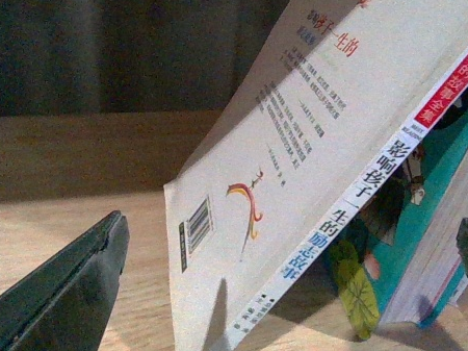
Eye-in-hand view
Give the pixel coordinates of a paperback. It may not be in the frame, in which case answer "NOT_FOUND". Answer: (338, 149)
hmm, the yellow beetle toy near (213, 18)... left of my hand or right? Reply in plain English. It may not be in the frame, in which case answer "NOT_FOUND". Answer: NOT_FOUND
